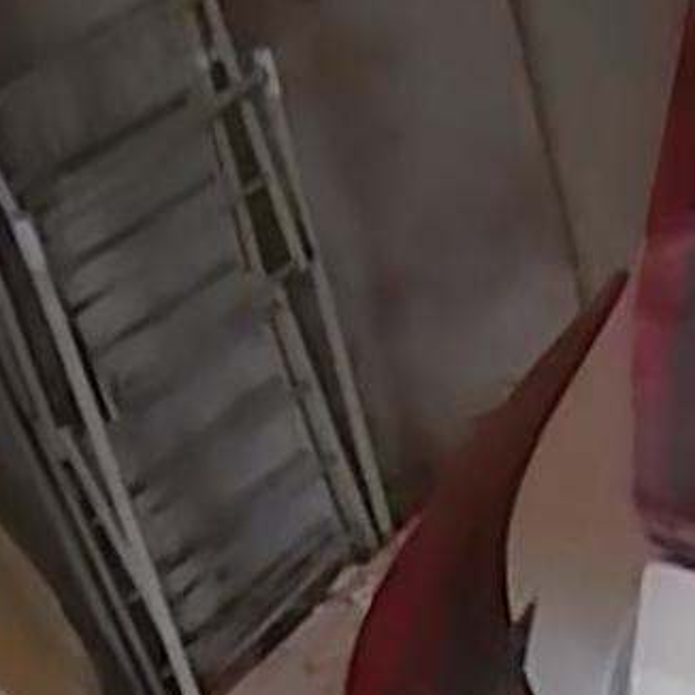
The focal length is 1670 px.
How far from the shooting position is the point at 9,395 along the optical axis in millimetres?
1303

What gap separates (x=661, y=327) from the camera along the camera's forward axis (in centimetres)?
31.9

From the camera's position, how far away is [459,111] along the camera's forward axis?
1.359 m

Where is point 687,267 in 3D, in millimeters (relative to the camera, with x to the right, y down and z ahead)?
(63, -15, 309)

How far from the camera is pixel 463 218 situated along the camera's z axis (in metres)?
1.451

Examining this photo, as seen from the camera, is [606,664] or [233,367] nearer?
[606,664]

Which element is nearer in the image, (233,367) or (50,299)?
(50,299)

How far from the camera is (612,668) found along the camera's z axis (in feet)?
1.633

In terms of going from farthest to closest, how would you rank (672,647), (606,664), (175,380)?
(175,380) > (606,664) > (672,647)

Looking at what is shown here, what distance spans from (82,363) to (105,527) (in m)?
0.174

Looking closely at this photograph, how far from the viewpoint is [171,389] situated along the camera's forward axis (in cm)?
145.4

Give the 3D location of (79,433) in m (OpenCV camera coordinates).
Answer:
(-0.212, 0.069, 1.345)

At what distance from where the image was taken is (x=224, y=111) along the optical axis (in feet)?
4.067

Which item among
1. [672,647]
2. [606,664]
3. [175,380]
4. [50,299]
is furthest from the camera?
[175,380]

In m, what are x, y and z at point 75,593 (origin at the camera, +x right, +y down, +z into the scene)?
(-0.232, 0.211, 1.434)

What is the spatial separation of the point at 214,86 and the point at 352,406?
0.432 metres

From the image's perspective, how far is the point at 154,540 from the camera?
1529 mm

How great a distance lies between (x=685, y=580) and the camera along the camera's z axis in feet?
1.099

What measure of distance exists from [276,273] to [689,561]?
108.4cm

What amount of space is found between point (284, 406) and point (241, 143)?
0.308m

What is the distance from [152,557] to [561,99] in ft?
1.789

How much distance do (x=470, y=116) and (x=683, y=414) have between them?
3.487 ft
